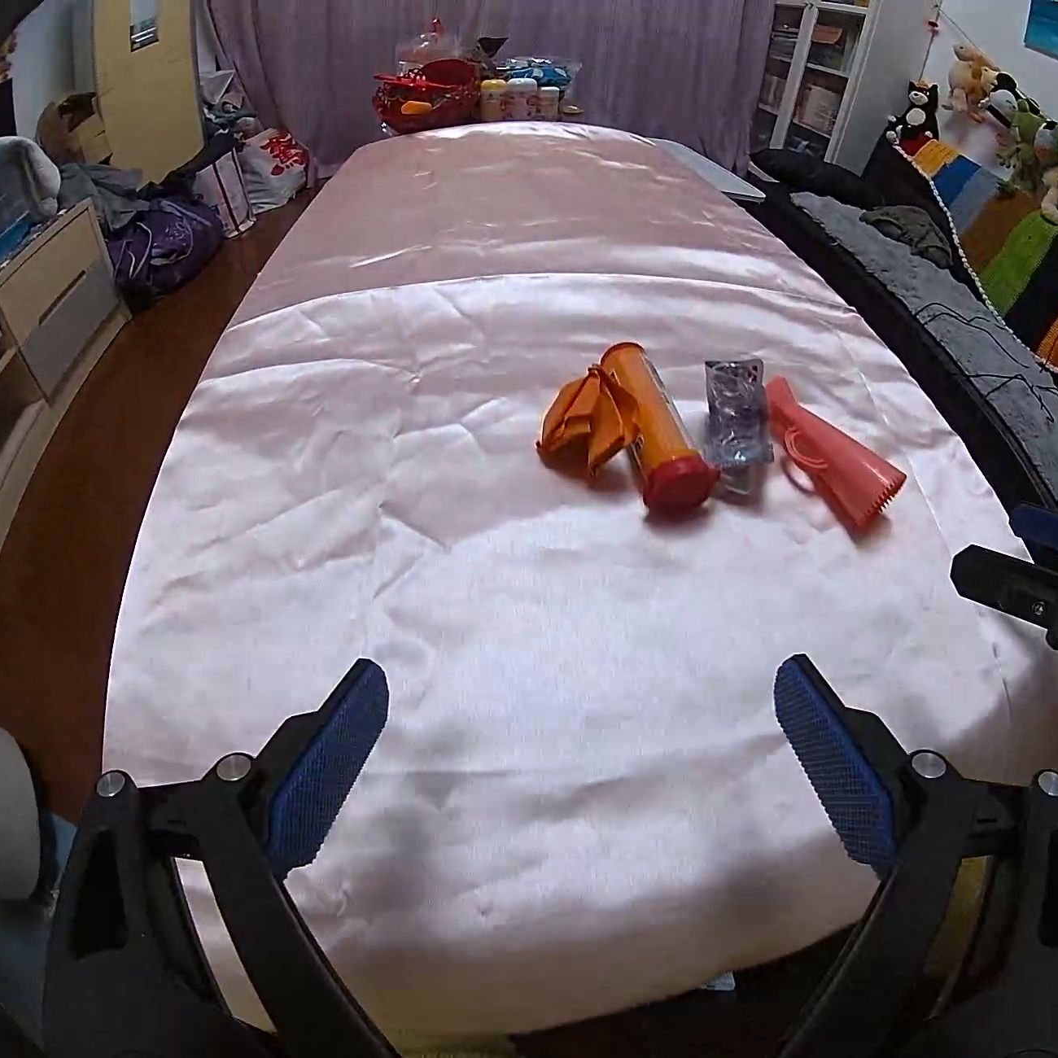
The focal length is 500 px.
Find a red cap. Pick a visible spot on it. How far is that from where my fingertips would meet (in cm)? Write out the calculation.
Where the fingertips would meet: at (584, 654), depth ≈ 13.1 cm
Red cap: at (681, 483), depth ≈ 21.0 cm
Forward = object depth - fingertip depth = 21.0 - 13.1 = 7.9 cm
Right of the fingertips ≈ 4.1 cm
Down from the fingertips ≈ -5.2 cm
Total distance = sqrt(forward^2 + right^2 + down^2) = sqrt(7.9^2 + 4.1^2 + (-5.2)^2) = 10.3 cm
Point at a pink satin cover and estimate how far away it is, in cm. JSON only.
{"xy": [582, 820], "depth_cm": 14.8}
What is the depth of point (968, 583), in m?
0.134
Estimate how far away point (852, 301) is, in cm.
103.4
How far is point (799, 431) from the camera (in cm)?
24.2
